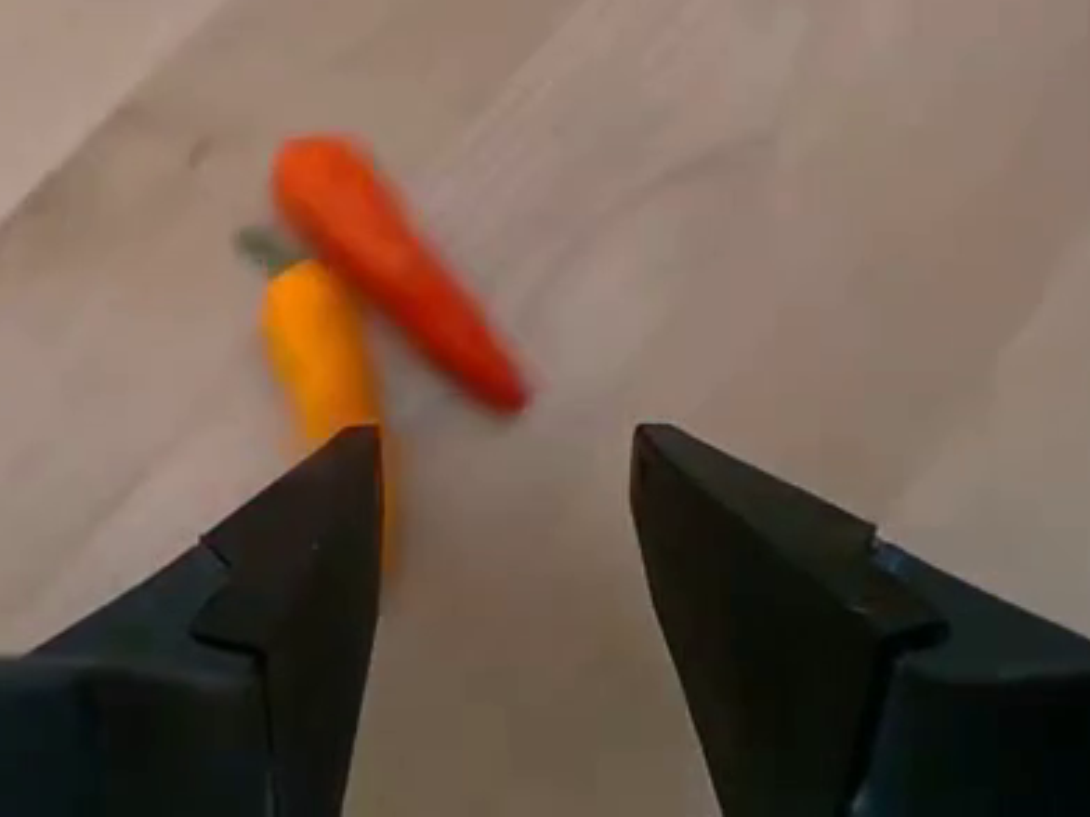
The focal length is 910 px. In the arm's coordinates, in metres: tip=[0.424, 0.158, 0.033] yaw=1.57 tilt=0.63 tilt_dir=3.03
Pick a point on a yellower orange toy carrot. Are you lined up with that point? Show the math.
Yellower orange toy carrot: at (321, 372)
Going straight down, the gripper lands at: (476, 501)
Error right in the picture ≈ -0.024 m
Error up in the picture ≈ 0.018 m
Picture right, in the arm's axes = (cos(yaw), sin(yaw)) = (cos(1.57), sin(1.57)) = (0.001, 1.000)
Picture up, in the arm's axes = (-sin(yaw), cos(yaw)) = (-1.000, 0.001)
Move = error right × picture right + error up × picture up = -0.024 × (0.001, 1.000) + 0.018 × (-1.000, 0.001) = (-0.018, -0.024) m
Target = tip + move = (0.424, 0.158) + (-0.018, -0.024) = (0.406, 0.134) m
Length of the move = √((-0.018)² + (-0.024)²) = 0.030 m
Lined up (within 0.02 m)? 0.030 ≥ 0.02, so no
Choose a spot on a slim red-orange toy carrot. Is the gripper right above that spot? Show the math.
Slim red-orange toy carrot: at (394, 271)
Going straight down, the gripper lands at: (476, 501)
Error right in the picture ≈ -0.013 m
Error up in the picture ≈ 0.033 m
Picture right, in the arm's axes = (cos(yaw), sin(yaw)) = (cos(1.57), sin(1.57)) = (0.001, 1.000)
Picture up, in the arm's axes = (-sin(yaw), cos(yaw)) = (-1.000, 0.001)
Move = error right × picture right + error up × picture up = -0.013 × (0.001, 1.000) + 0.033 × (-1.000, 0.001) = (-0.033, -0.013) m
Target = tip + move = (0.424, 0.158) + (-0.033, -0.013) = (0.391, 0.145) m
Length of the move = √((-0.033)² + (-0.013)²) = 0.035 m
Lined up (within 0.02 m)? 0.035 ≥ 0.02, so no
